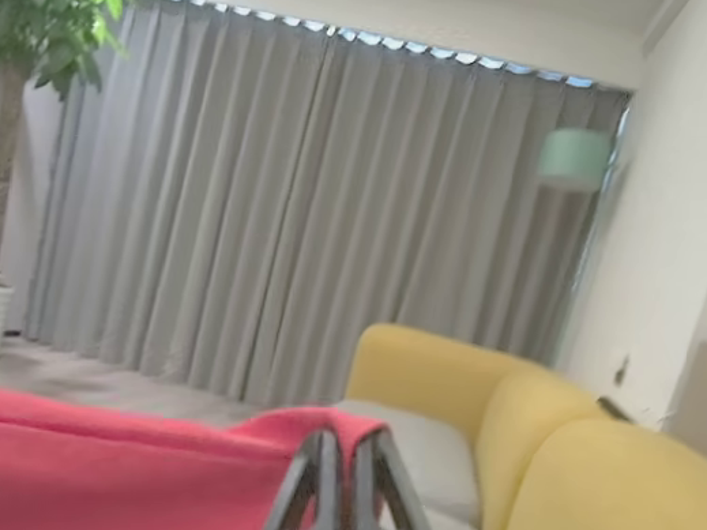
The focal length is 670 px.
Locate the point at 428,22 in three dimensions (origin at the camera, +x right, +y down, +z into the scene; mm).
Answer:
(375, -1201, 3683)

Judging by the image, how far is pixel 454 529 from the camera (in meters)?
1.35

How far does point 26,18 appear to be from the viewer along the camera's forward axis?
3.09m

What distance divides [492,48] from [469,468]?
238.0cm

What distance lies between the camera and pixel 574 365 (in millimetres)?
2866

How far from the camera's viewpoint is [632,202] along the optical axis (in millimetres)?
2739

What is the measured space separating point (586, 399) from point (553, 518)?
0.65 metres

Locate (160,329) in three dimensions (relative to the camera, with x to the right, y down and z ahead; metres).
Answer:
(-1.100, 0.361, 3.796)

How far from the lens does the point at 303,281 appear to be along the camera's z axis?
3.70 meters

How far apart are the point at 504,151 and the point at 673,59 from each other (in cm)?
94.3

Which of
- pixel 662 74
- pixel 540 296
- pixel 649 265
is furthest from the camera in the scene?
pixel 540 296

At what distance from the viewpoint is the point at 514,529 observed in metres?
1.31

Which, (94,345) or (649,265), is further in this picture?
(94,345)

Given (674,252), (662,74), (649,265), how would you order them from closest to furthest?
(674,252)
(649,265)
(662,74)

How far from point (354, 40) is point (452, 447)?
7.870 feet

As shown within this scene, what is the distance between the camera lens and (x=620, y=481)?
885mm

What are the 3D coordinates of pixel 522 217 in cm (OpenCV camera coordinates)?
(86.4, -23.3, 356.9)

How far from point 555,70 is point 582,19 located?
10.40 inches

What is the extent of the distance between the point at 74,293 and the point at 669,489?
3692 millimetres

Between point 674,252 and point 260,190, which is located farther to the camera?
point 260,190

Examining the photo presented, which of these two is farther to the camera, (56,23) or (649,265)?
(56,23)

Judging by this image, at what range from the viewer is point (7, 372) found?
9.929ft

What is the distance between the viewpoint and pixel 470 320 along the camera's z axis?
355.7 centimetres
